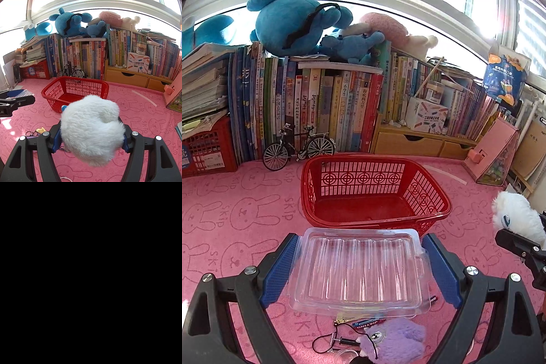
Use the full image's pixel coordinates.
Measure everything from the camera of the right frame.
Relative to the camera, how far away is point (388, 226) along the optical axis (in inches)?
7.72

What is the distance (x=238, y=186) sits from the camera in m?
0.30

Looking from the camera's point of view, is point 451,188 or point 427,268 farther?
point 451,188

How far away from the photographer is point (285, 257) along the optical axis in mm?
84

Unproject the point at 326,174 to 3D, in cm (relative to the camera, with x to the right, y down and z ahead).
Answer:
(-6.7, -1.4, 29.7)

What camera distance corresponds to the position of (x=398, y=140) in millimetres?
467

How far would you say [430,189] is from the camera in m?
0.29

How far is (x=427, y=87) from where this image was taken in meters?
0.43

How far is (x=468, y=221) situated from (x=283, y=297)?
395mm

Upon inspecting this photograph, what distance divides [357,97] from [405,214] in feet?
0.99

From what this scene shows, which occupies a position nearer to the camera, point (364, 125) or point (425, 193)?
point (425, 193)

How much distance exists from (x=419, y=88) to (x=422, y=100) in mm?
49

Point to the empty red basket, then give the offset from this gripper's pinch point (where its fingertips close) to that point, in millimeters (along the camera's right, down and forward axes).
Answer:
(372, 193), offset (22, -16, 220)

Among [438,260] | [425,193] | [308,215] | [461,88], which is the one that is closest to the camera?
[438,260]

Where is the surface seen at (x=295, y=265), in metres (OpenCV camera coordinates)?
(-0.045, 0.055, 0.097)

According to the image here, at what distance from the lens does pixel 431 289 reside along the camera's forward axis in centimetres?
20.9

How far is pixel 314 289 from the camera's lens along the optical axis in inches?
3.40

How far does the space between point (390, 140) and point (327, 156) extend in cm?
23.6
